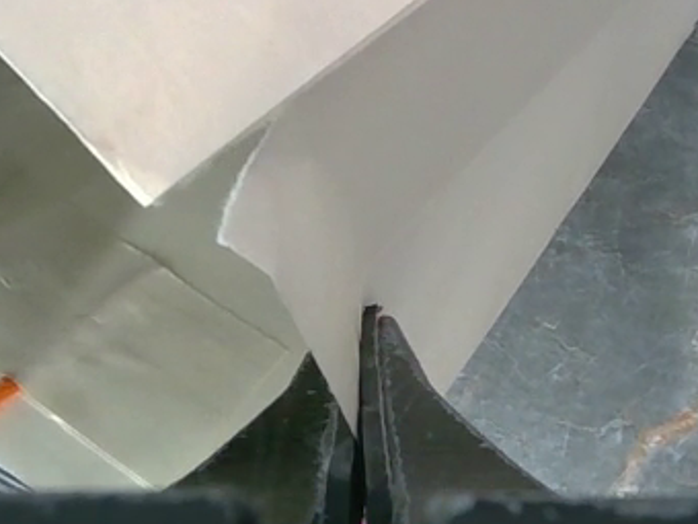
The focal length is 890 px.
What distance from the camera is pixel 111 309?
0.682 ft

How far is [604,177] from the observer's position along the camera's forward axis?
323 mm

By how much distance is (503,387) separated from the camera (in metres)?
0.341

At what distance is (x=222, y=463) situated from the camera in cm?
8.7

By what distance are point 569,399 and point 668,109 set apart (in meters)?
0.113

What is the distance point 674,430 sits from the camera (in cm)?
32.2

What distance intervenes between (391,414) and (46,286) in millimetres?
133

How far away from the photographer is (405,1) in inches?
4.34

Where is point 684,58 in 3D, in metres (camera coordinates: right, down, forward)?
(0.120, -0.073, 0.311)

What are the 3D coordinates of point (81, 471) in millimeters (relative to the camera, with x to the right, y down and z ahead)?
(-56, 44, 190)

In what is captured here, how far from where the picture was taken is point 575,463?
1.097 ft

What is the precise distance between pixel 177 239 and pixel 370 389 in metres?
0.118

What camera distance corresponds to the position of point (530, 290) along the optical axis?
33.4 cm

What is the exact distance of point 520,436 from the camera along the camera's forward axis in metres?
0.341

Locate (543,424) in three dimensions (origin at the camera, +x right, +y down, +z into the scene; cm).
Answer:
(7.4, 6.1, 33.8)
